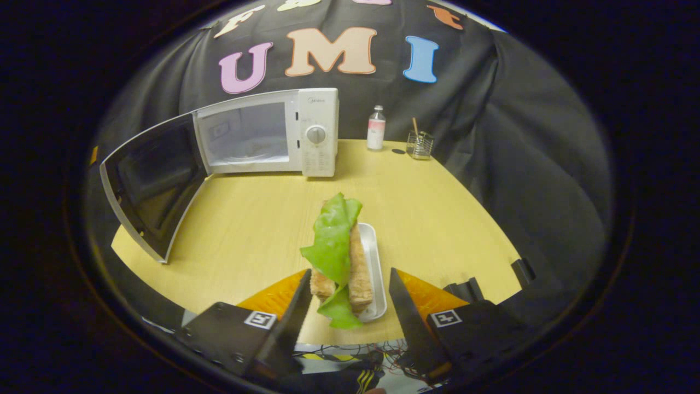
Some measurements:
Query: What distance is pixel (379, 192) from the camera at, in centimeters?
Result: Roughly 42.1cm from the viewpoint.
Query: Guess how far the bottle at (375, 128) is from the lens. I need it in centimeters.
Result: The camera is 57.7cm from the bottle at (375, 128).
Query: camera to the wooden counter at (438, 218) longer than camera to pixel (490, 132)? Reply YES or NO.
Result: NO.
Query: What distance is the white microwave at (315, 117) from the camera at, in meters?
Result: 0.333m or so.
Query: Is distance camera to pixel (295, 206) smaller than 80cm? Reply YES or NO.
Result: YES.
